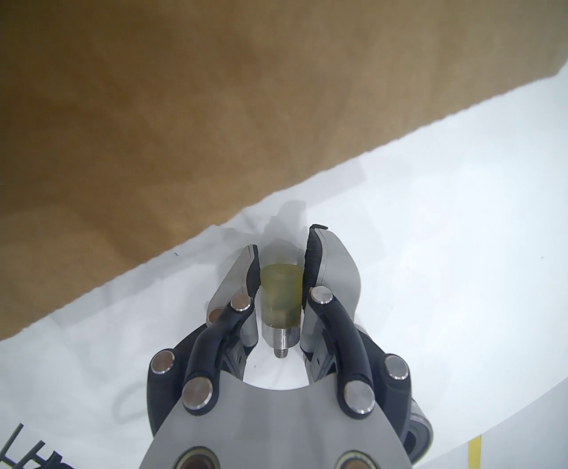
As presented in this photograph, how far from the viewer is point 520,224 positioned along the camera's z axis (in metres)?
0.327
